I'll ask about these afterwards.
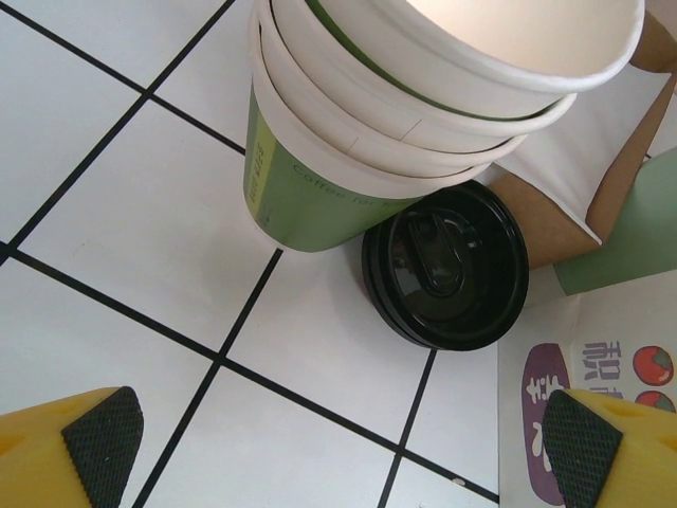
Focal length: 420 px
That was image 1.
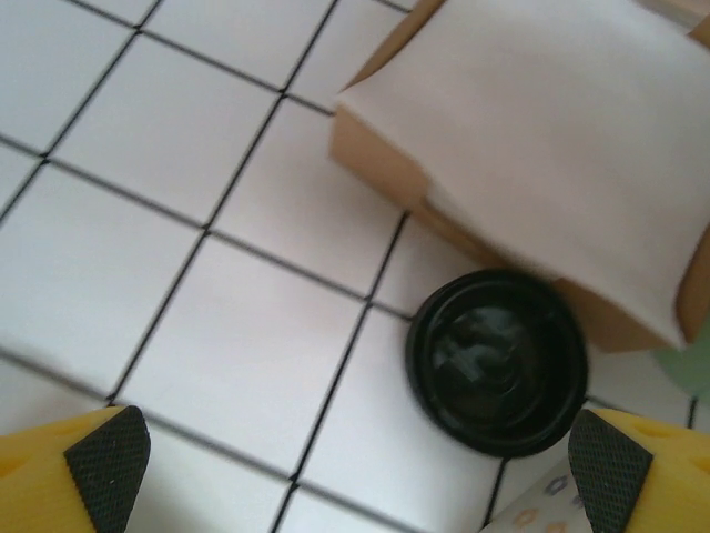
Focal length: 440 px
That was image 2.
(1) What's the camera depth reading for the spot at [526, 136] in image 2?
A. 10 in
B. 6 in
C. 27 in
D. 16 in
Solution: A.
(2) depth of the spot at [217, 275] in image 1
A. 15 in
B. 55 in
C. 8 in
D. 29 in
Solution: C.
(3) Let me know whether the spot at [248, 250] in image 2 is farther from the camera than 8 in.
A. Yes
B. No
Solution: A.
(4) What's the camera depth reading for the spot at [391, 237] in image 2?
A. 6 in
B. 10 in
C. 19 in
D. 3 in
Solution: B.
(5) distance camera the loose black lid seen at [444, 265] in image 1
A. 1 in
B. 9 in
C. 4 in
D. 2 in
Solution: B.
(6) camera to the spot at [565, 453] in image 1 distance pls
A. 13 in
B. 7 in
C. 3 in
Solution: C.
